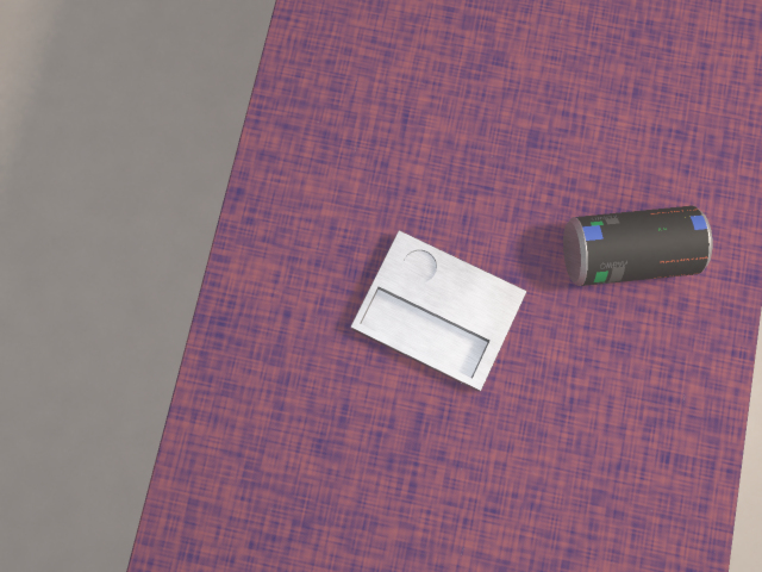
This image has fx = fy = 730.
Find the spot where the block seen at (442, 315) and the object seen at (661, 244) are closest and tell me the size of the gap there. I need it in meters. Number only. 0.045
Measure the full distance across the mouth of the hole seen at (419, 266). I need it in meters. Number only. 0.033
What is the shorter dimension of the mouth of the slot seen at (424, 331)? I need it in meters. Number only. 0.041
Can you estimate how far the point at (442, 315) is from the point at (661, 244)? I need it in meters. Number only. 0.210
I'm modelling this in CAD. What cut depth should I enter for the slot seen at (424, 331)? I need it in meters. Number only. 0.019
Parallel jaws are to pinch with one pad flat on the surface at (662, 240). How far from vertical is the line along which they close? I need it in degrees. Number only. 6
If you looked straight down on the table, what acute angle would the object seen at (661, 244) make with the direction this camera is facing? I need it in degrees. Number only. 85
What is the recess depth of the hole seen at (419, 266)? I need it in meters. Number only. 0.006
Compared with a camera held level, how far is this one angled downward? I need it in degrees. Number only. 80
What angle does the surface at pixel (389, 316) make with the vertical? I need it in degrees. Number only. 90
